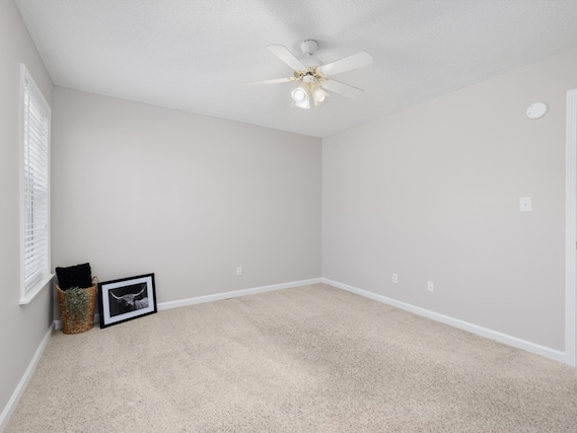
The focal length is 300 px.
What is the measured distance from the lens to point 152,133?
11.6 feet

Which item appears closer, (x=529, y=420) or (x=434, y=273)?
(x=529, y=420)

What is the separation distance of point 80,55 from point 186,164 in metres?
1.51

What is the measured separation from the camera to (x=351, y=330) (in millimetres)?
2957

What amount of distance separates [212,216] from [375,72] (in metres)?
2.55

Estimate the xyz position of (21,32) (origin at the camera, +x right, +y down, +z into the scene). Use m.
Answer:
(-1.75, -1.20, 1.99)

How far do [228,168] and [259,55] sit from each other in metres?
1.88

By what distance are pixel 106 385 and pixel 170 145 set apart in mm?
2569

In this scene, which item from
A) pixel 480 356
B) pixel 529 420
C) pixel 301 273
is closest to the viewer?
pixel 529 420

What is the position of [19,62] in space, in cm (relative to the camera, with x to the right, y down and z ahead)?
(-174, -100, 197)

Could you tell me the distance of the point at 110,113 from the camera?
3.28m

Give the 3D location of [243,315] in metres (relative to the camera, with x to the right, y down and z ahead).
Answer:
(-0.50, 1.12, 3.38)

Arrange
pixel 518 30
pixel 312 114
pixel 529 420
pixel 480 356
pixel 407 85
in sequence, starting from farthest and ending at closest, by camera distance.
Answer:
pixel 312 114 > pixel 407 85 > pixel 480 356 > pixel 518 30 > pixel 529 420

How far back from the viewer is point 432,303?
10.6ft

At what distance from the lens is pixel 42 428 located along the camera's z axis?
164 centimetres

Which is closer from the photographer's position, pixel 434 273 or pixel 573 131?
pixel 573 131

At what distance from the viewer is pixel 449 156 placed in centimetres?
307

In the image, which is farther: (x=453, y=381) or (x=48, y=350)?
(x=48, y=350)

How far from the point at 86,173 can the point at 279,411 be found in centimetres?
296

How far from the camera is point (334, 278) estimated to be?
468 cm

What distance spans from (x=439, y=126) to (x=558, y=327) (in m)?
2.08

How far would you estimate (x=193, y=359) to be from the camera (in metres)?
2.40

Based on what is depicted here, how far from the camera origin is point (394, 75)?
2.70m
